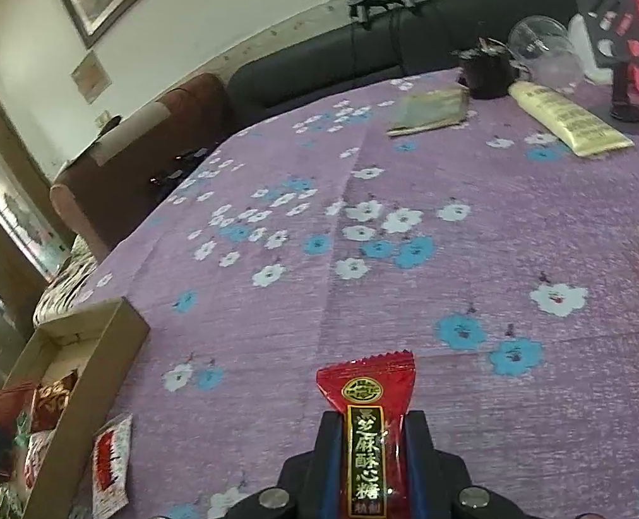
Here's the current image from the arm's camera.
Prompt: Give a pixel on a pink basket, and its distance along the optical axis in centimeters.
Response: I can't answer that: there isn't a pink basket in the photo.

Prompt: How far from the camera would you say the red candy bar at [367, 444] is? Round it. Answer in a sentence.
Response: The red candy bar at [367, 444] has a depth from the camera of 11 centimetres.

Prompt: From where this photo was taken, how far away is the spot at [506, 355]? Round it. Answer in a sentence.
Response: The range from the camera to the spot at [506, 355] is 15 centimetres.

